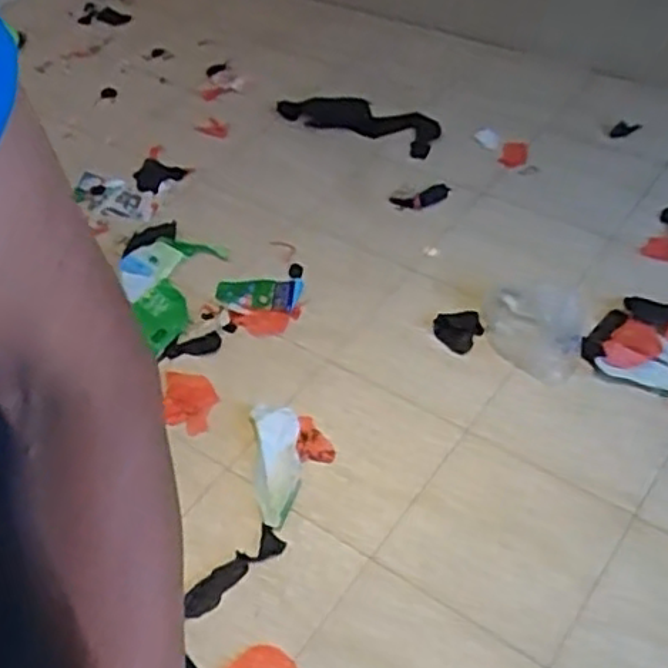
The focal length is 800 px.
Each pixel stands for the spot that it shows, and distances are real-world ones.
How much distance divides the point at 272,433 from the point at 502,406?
1.274ft

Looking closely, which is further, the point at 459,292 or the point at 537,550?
the point at 459,292

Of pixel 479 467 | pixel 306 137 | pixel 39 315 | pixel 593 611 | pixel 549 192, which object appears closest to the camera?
pixel 39 315

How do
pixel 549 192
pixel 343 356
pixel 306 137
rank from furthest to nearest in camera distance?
pixel 306 137, pixel 549 192, pixel 343 356

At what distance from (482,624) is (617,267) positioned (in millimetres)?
696

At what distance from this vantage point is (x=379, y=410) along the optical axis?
54.51 inches

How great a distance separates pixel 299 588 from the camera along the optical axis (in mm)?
1182

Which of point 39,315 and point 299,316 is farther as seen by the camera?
point 299,316

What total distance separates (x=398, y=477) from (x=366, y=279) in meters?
0.454

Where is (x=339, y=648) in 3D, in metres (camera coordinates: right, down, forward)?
(0.008, 0.450, 1.117)

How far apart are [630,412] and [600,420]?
0.049 m

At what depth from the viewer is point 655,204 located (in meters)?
1.542

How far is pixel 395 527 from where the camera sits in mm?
1236

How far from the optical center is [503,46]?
1.858 metres

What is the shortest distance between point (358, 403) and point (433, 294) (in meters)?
0.284

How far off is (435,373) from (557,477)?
0.924ft

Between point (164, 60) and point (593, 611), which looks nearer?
point (593, 611)

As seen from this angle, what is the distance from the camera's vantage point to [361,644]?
1120 mm

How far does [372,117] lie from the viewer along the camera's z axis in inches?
71.24

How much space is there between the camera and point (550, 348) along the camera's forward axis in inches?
54.57

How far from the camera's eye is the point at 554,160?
65.76 inches

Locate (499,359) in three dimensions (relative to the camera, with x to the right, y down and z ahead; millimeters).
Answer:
(287, 47, 1413)

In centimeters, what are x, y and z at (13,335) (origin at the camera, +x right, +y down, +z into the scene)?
(-10.7, 0.1, 26.1)
